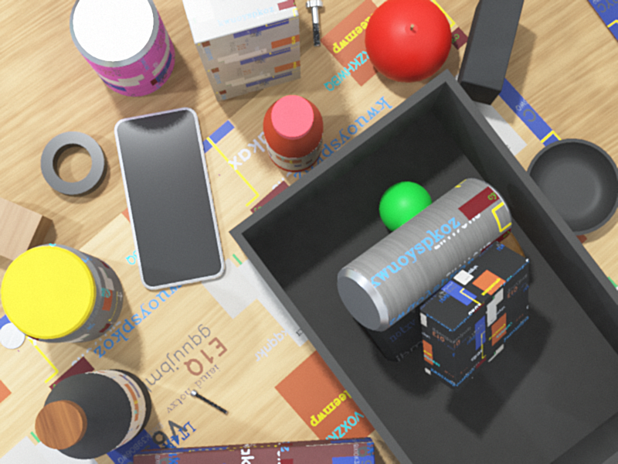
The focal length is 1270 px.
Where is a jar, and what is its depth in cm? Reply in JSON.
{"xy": [61, 295], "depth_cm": 90.1}
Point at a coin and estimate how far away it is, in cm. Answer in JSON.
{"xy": [11, 336], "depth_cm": 102.9}
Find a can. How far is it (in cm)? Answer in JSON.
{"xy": [123, 43], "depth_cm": 92.9}
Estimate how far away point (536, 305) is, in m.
1.031
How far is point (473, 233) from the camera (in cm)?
91.2
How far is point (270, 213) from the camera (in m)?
0.934
